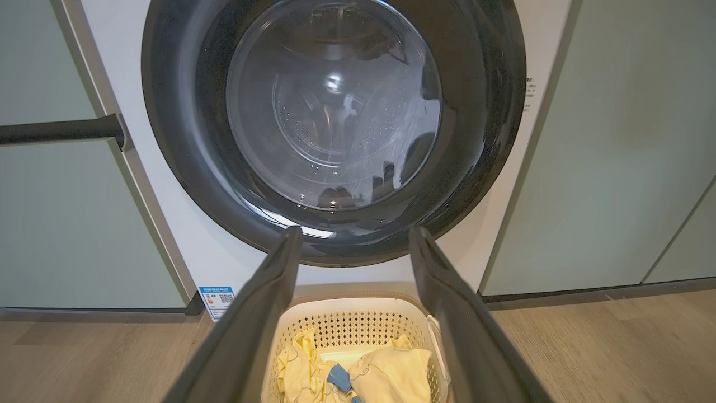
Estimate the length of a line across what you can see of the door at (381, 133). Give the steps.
Actual size ≈ 46.7 cm
Opposite edges: (154, 133), (516, 133)
Size in pixels = 516 - 154 = 362 px
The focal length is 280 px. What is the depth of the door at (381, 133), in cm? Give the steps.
Depth = focal length * actual size / size in pixels = 280 * 46.7 / 362 = 36.1 cm
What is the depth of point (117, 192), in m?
0.429
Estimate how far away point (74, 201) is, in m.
0.432
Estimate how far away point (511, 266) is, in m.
0.552
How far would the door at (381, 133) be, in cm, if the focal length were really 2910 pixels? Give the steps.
Depth = focal length * actual size / size in pixels = 2910 * 46.7 / 362 = 375.4 cm
